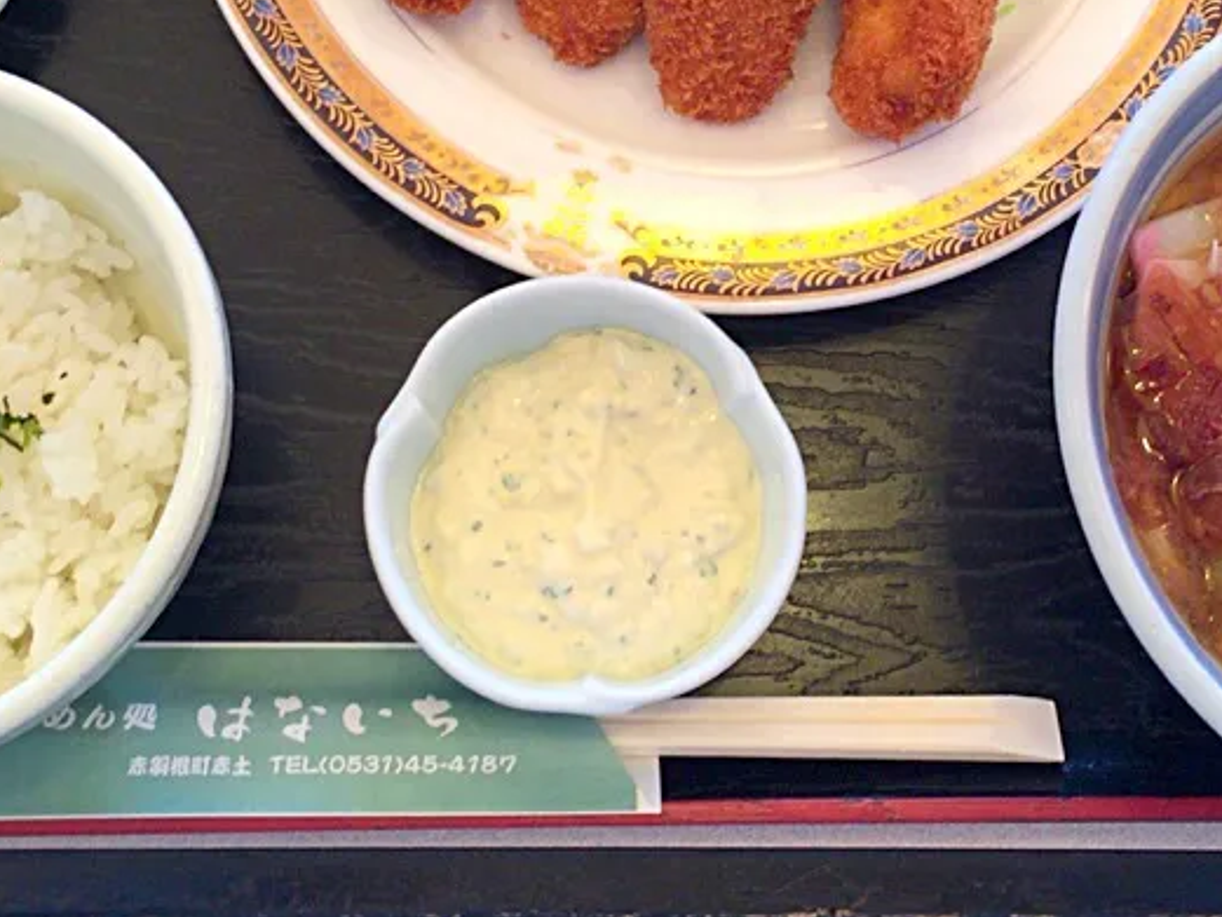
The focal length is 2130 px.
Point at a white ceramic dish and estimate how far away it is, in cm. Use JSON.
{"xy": [528, 336], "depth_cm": 43.3}
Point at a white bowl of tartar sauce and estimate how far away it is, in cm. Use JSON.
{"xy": [585, 500], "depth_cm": 42.3}
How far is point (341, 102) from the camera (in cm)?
47.2
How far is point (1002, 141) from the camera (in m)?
0.48
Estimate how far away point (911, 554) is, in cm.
45.4
